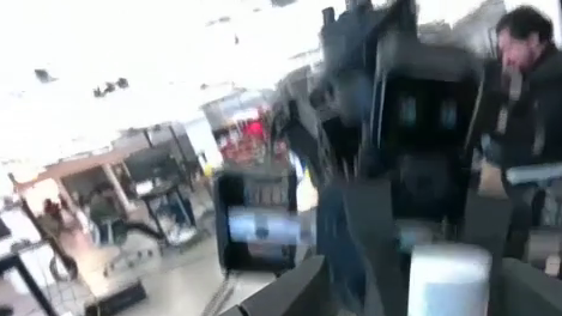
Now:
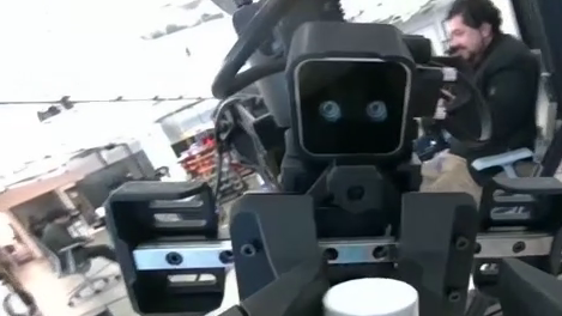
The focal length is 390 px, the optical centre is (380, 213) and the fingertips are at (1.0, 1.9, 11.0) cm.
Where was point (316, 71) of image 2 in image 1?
[400, 82]
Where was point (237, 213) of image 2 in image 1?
[326, 191]
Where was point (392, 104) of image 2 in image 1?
[460, 114]
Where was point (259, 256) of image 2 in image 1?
[340, 231]
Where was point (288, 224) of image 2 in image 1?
[369, 204]
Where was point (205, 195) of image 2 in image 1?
[290, 180]
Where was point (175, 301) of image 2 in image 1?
[255, 265]
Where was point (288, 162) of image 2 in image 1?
[364, 153]
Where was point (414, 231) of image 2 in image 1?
[476, 219]
